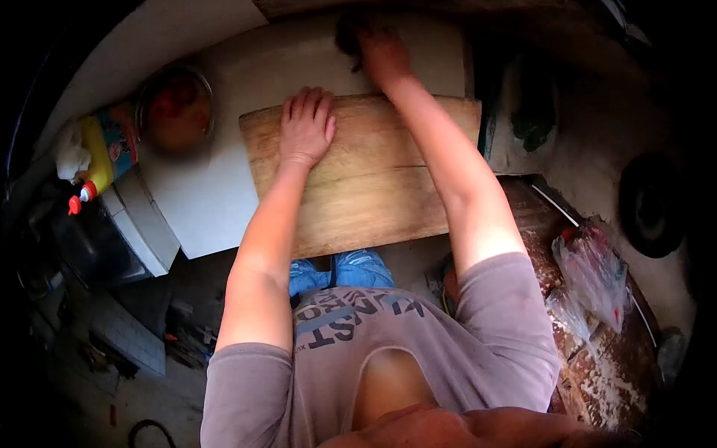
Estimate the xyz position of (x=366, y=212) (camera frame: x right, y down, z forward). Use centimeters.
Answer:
(3.0, -4.7, 52.6)

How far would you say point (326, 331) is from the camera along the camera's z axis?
0.783 ft

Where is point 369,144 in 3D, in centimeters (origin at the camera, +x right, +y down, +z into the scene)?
(3.1, -17.4, 42.8)

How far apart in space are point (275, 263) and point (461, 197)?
247 mm

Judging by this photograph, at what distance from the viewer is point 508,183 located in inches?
41.49

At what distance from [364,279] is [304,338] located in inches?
16.22

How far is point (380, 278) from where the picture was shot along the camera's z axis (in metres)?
0.64

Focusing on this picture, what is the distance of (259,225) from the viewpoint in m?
0.28

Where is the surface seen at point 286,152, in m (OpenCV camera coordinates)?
(-0.116, -0.140, 0.369)

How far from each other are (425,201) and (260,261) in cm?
41.3

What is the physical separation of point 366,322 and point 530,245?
74.4 cm

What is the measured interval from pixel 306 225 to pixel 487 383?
1.506ft

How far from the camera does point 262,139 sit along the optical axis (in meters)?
0.37

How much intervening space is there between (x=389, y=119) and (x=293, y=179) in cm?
21.3

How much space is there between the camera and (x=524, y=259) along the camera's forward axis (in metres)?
0.20

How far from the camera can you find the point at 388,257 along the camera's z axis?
1.58 meters

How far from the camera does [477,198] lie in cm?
24.4

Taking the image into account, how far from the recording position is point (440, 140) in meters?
0.27
